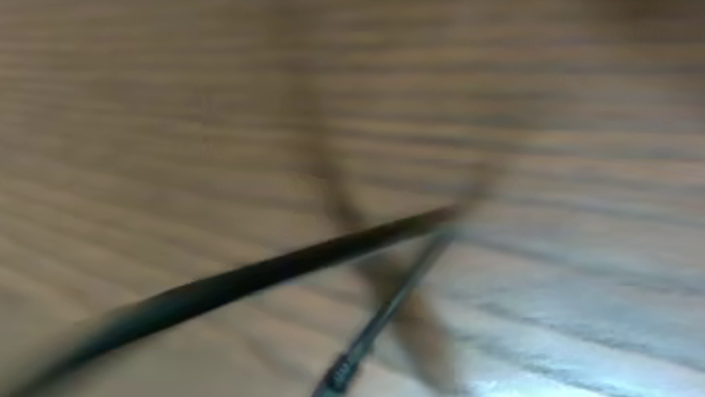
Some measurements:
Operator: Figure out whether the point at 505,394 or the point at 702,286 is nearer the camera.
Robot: the point at 702,286
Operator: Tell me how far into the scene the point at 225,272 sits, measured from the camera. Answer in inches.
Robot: ~9.4 in
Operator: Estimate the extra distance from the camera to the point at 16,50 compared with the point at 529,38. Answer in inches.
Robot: ~4.4 in
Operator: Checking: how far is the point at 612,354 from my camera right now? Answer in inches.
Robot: ~6.8 in
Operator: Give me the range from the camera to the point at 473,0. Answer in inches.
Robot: ~7.2 in
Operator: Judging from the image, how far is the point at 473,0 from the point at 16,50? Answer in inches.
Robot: ~8.3 in
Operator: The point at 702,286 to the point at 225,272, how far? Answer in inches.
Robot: ~6.1 in
